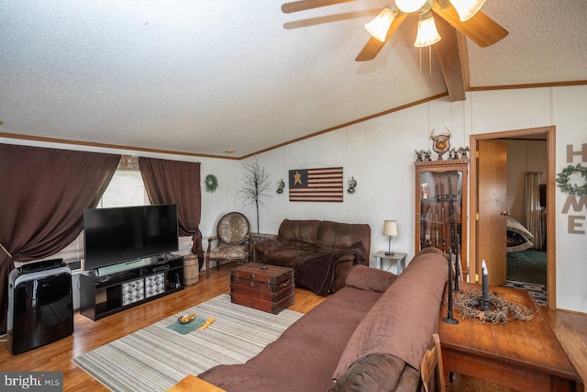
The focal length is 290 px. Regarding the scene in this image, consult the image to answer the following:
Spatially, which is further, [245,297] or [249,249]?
[249,249]

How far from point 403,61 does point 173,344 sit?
354 centimetres

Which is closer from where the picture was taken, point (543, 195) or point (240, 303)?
point (240, 303)

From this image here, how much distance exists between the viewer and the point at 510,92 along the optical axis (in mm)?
3582

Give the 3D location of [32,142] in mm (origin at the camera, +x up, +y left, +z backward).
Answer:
(600, 2941, -3221)

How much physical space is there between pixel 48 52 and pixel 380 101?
11.6ft

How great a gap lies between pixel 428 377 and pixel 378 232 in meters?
3.70

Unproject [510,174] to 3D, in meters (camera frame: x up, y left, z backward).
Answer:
(0.52, -5.33, -7.02)

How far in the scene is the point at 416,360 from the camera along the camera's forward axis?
1075mm

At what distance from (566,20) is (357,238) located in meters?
3.21

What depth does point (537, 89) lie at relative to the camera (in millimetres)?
3422

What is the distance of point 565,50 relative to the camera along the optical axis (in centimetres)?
247

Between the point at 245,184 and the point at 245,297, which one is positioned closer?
the point at 245,297

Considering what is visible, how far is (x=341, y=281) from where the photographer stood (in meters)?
3.95

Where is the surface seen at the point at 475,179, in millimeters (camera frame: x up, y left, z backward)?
(221, -2435, -3822)

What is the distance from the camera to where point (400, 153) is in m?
4.39

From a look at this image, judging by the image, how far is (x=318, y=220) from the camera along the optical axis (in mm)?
4992

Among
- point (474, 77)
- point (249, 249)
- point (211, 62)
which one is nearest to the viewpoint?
point (211, 62)

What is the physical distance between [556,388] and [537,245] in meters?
7.18

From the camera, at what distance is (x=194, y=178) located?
5020 millimetres

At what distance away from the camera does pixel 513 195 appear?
275 inches

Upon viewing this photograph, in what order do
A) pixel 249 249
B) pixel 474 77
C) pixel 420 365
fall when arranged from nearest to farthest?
pixel 420 365
pixel 474 77
pixel 249 249

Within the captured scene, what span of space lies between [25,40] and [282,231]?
13.3 ft
